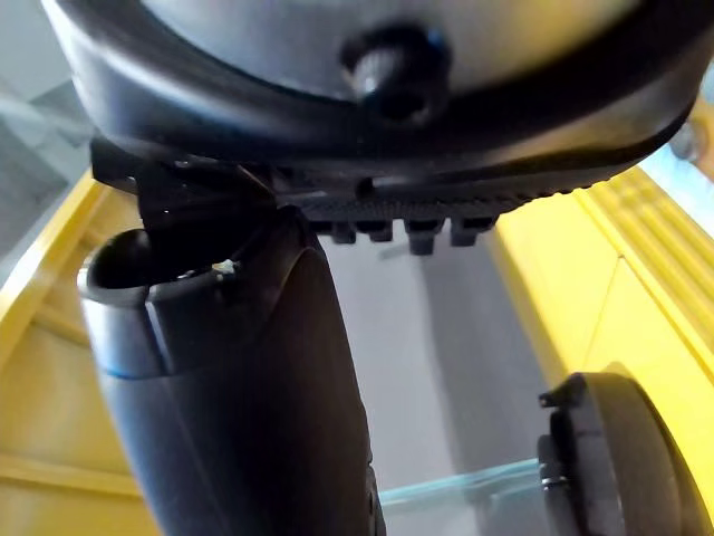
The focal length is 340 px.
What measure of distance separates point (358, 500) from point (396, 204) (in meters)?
0.072

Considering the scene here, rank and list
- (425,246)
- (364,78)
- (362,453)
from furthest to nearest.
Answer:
(425,246)
(362,453)
(364,78)

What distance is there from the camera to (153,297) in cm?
5.5

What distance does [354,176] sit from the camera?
0.067 m

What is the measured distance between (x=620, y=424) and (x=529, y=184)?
0.190 meters

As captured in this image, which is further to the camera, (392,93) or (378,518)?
(378,518)

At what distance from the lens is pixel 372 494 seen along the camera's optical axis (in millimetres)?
96

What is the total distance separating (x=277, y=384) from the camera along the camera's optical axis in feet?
0.205

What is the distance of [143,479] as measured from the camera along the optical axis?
65 millimetres

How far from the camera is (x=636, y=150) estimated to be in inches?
2.43

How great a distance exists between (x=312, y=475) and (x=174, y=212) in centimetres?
6.0

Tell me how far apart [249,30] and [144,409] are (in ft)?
0.203

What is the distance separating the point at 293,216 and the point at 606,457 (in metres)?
0.216

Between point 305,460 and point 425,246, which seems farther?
point 425,246

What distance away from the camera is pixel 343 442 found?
0.259 feet

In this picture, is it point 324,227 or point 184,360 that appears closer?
point 184,360

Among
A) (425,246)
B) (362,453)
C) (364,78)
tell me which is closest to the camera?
(364,78)

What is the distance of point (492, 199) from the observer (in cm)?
7.2

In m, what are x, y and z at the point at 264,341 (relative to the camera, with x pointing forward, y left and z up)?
(0.060, 0.018, -0.012)

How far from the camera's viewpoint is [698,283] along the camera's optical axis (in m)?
0.153

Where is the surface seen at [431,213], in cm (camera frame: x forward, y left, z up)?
(8.0, -1.6, 1.4)

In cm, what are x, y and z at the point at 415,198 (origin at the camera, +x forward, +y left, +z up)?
(7.3, -1.1, 1.6)

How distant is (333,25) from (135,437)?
74 mm
